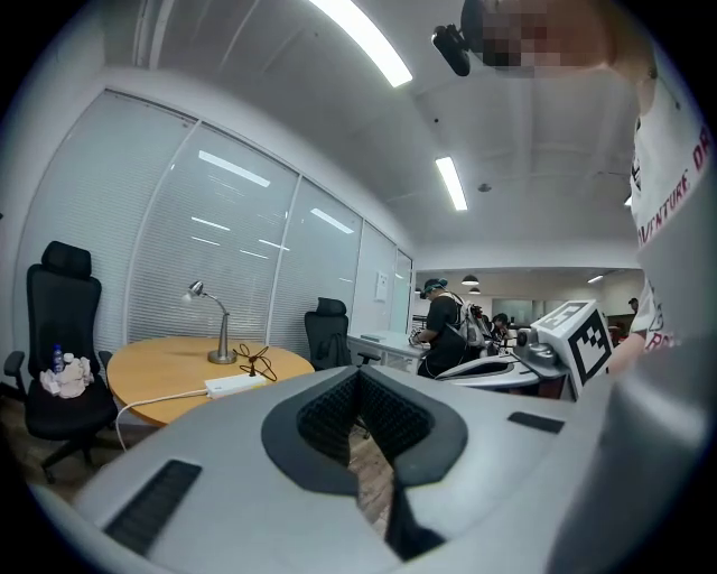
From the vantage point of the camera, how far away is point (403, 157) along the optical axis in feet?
7.227

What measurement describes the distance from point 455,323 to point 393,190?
258.9cm

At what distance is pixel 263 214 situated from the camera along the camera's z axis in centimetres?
131.8

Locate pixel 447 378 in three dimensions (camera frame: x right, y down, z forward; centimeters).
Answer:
(9.5, 9.9, 15.3)

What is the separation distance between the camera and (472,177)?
221.5cm

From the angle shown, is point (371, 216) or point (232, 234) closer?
point (232, 234)

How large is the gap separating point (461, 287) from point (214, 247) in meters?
6.463

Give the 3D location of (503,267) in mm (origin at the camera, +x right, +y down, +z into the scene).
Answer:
(3112, -373, 2932)

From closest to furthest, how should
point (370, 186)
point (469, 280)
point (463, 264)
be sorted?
point (370, 186)
point (463, 264)
point (469, 280)

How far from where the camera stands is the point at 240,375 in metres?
0.593

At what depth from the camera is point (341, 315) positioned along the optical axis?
1.708 meters

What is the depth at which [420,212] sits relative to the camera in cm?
324.9

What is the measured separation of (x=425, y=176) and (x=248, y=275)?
293.3 centimetres

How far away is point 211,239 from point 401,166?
2.746m

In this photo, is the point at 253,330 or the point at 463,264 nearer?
the point at 253,330

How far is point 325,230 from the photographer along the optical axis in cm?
186.5

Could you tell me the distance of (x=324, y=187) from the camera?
5.958 ft

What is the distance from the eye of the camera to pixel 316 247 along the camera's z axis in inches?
69.77

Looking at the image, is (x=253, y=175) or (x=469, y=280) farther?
(x=469, y=280)

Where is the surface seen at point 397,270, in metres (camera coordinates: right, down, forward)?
(0.788, -0.282, 3.299)

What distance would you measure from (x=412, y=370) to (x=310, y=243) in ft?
5.292

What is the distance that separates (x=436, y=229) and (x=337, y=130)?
2.893m

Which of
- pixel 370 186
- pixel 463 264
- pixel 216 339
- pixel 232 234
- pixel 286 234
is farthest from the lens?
pixel 463 264
